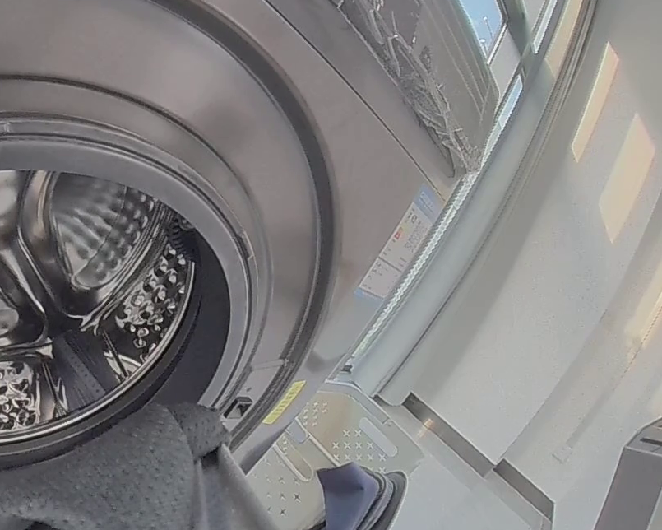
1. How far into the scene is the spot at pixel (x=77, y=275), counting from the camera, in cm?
50.4 centimetres.
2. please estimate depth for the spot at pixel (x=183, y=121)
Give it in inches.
7.7 inches.
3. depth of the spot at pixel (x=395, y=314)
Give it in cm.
232.4 centimetres.
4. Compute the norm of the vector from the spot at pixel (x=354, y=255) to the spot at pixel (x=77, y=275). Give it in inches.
15.1 inches.
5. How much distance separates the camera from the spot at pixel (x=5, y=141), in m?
0.128 metres.
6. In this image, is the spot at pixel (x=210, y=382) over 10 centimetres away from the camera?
Yep.
